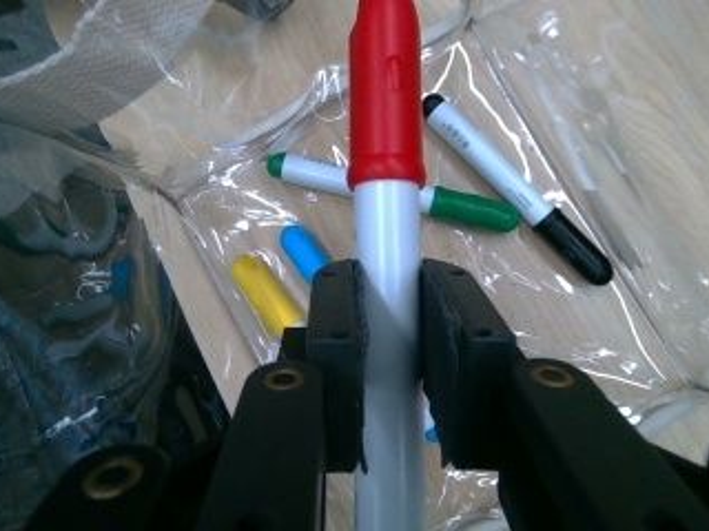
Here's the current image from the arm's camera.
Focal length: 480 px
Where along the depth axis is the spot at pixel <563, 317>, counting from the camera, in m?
0.257 m
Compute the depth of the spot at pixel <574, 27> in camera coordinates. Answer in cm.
27.1 cm
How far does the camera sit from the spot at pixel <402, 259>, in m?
0.108 m
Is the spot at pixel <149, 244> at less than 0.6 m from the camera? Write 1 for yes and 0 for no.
1
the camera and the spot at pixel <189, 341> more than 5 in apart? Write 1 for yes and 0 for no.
1
